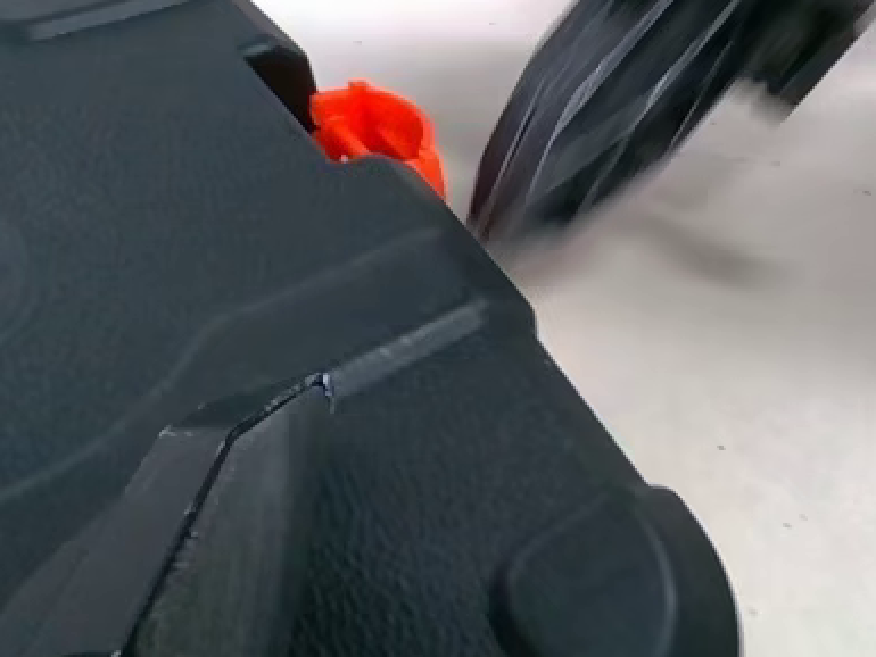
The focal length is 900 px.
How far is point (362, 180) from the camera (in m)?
0.149
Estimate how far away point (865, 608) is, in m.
0.150
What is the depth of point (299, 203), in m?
0.145
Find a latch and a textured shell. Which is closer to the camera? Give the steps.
Latch: pixel (376, 126), depth ≈ 16.5 cm
Textured shell: pixel (85, 246), depth ≈ 13.7 cm
Depths: 13.7 < 16.5
Closer to the camera: textured shell
